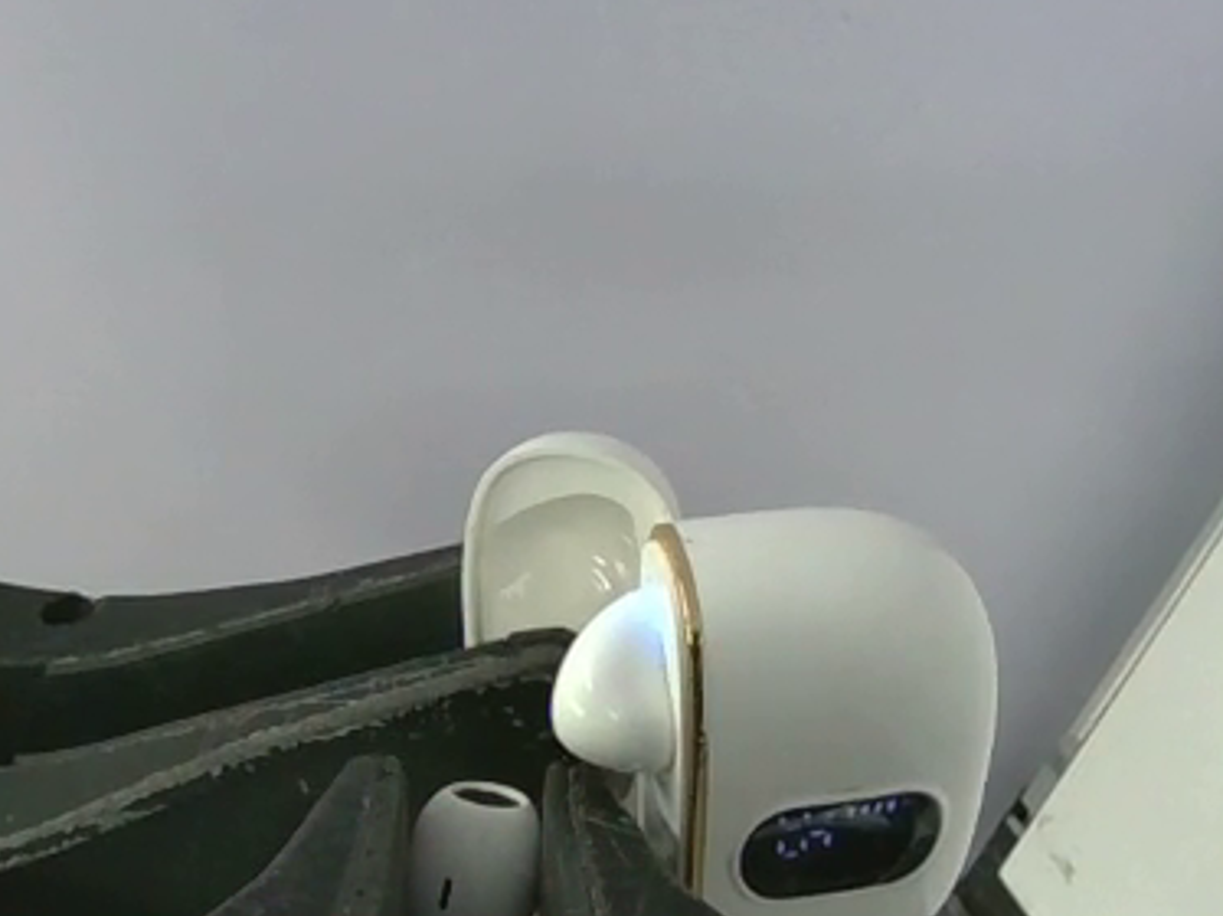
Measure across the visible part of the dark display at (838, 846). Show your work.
Physical span ≈ 1.9 cm
Opposite edges: (742, 863), (938, 830)
Span in pixels = sqrt((938 - 742)^2 + (863 - 830)^2) = 199 px
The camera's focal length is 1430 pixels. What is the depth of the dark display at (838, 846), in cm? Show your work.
Depth = focal length * physical span / span in pixels = 1430 * 1.9 / 199 = 13.7 cm
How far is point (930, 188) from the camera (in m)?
0.522
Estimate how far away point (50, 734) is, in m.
0.190
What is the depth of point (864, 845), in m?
0.130
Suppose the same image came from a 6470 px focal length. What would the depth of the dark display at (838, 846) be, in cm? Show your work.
Depth = focal length * physical span / span in pixels = 6470 * 1.9 / 199 = 61.8 cm
